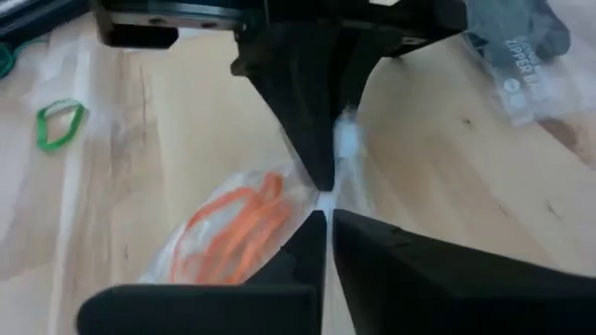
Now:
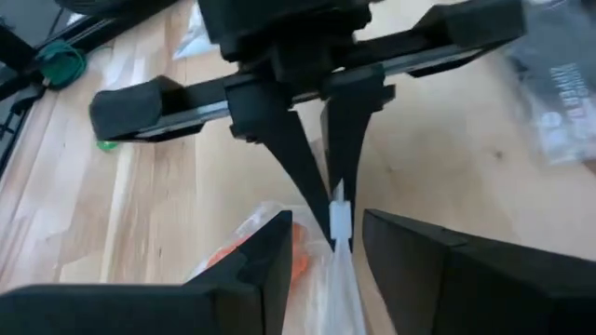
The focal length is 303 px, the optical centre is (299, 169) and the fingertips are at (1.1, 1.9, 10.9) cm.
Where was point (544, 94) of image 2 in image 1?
[503, 63]
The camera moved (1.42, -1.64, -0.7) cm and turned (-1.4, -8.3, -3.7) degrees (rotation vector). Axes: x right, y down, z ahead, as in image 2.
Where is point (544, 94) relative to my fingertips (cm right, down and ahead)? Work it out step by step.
In image 1: (503, 63)
Lens distortion: small
With the camera's turn undone = (503, 63) rotated by (1.4, 8.3, 3.7) degrees = (585, 58)
Disparity in x = 585 - 544 = 41 px
Pixels from centre = 585 - 299 = 286 px
Depth = (focal length · move right - pixels from centre · move ahead) / disparity = (303 · 1.42 - 286 · (-0.7)) / 41 = (430.26 - (-200.2)) / 41 = 630.46 / 41 = 15.4 cm
Right of the camera ≈ 12.6 cm
Down from the camera ≈ -3.9 cm
Offset = (right, down, depth) - fingertips = (12.6, -3.9, 15.4) - (1.1, 1.9, 10.9) = (11.5, -5.8, 4.5) cm
Between the fingers? no
